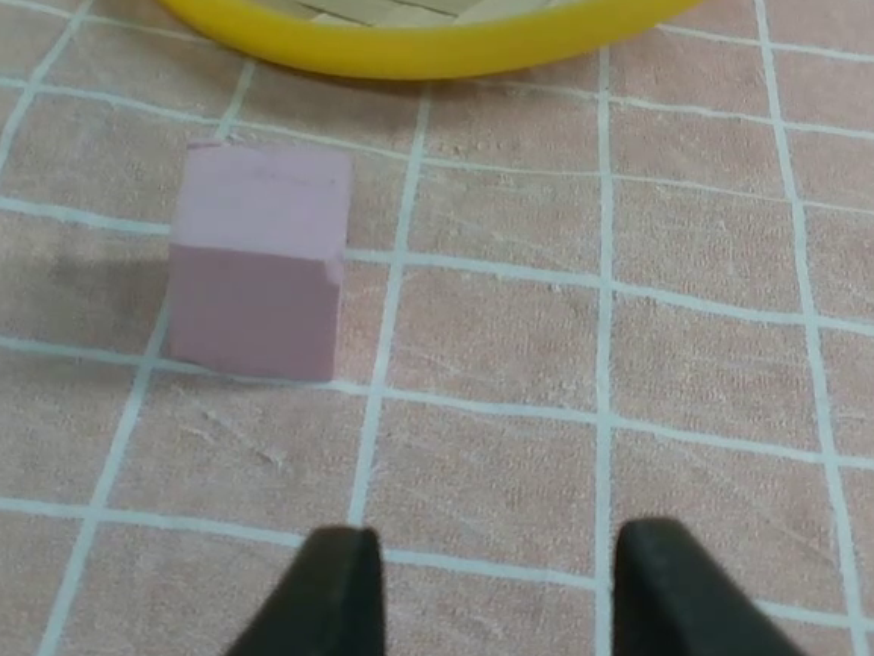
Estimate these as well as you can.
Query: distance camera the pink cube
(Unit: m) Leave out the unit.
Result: 0.26
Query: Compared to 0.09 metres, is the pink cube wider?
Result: no
